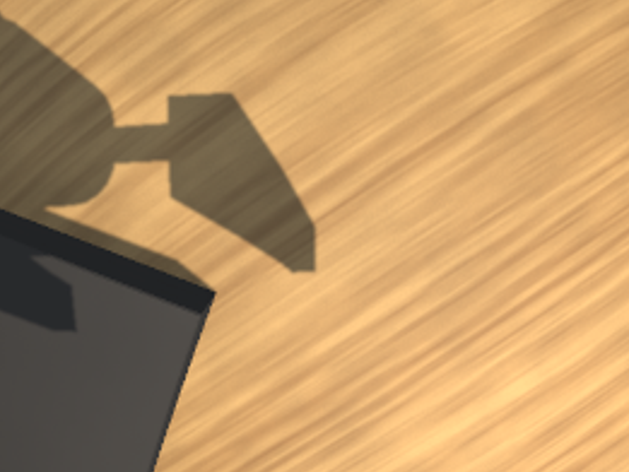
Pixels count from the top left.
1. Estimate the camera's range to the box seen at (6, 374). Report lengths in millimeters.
I'd say 210 mm.
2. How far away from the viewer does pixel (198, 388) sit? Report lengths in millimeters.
It's 251 mm away.
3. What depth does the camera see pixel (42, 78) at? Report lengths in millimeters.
It's 234 mm away.
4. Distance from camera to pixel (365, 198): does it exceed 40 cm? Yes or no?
no
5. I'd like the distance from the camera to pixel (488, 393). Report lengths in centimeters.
Around 25.3 cm.
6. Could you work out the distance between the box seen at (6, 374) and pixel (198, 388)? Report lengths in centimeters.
It's about 8.4 cm.
